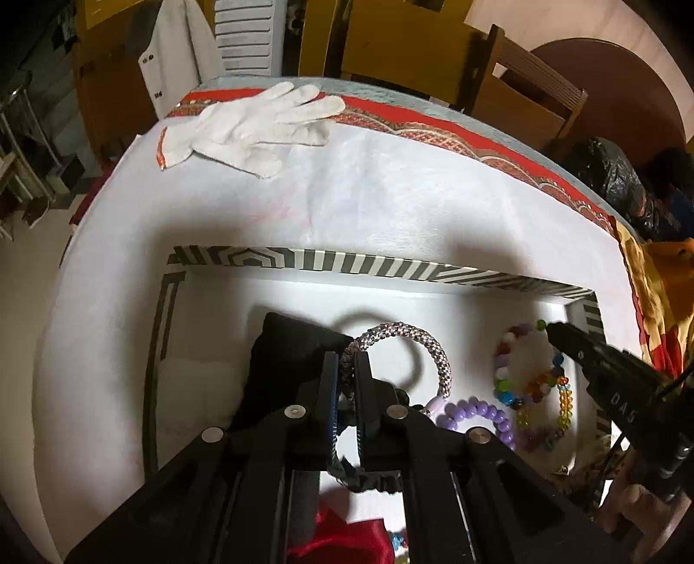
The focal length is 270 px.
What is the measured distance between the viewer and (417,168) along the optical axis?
0.743ft

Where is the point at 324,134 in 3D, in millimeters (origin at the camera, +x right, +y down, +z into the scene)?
(-21, -144, 214)

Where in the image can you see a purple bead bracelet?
(477, 411)

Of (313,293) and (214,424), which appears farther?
(313,293)

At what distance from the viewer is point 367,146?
226mm

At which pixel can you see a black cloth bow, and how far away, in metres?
(286, 355), 0.119 metres

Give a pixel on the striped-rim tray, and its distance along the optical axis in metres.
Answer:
[329, 262], 0.139 metres

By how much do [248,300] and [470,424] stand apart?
0.16 m

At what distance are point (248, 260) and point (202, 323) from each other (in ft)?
0.16

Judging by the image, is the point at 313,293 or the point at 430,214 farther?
the point at 430,214

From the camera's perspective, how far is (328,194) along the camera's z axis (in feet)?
0.64

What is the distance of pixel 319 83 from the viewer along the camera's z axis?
0.27 meters

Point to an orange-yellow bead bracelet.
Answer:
(559, 403)

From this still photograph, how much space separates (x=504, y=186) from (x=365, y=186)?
17.6cm

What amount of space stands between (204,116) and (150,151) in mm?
67

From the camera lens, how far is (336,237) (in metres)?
0.18

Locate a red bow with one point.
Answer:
[342,538]

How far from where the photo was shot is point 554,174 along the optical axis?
1.019 ft

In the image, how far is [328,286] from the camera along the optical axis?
0.16 metres

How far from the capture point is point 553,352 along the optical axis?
17.7 centimetres

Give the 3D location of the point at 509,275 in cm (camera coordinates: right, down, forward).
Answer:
(10.5, -1.0, 15.0)

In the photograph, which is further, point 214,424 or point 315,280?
point 315,280

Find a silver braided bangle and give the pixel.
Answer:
[427,344]
